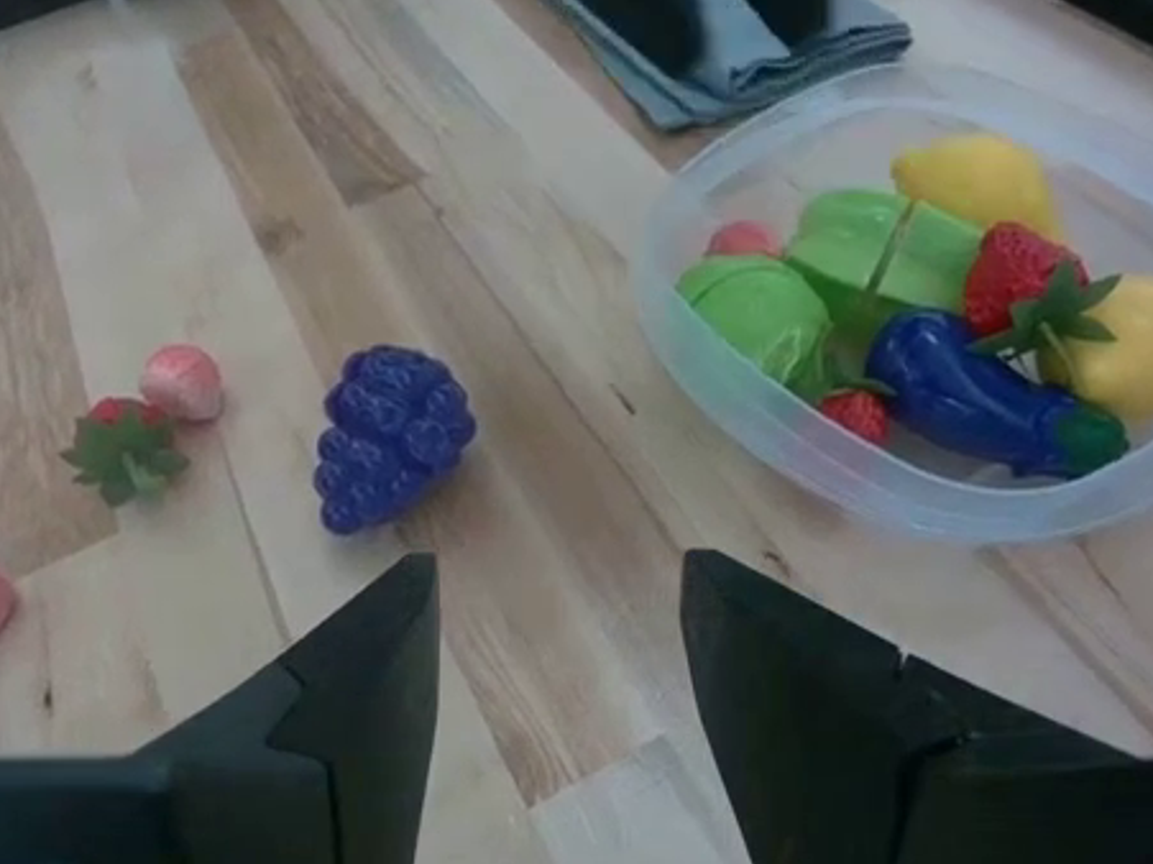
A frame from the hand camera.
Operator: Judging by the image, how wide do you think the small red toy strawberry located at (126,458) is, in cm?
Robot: Close to 3.5 cm.
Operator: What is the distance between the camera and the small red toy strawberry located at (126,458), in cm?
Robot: Roughly 28.5 cm from the viewpoint.
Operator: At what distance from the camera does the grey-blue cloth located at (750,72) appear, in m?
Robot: Looks like 0.371 m.
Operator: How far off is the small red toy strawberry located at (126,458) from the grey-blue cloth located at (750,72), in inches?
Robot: It comes to 12.2 in.
